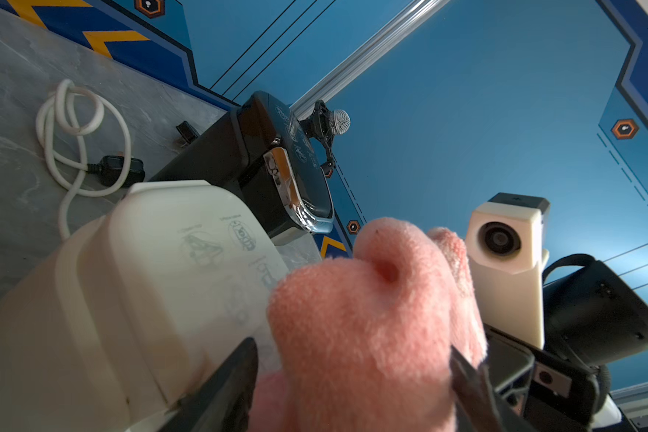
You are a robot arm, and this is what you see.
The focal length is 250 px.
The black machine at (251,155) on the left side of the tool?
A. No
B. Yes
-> B
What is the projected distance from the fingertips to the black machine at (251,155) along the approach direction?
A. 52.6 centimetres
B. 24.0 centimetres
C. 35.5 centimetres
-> B
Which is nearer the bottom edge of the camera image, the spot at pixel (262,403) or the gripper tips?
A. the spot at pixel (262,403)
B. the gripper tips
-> A
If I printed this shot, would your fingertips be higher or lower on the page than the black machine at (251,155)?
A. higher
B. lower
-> B
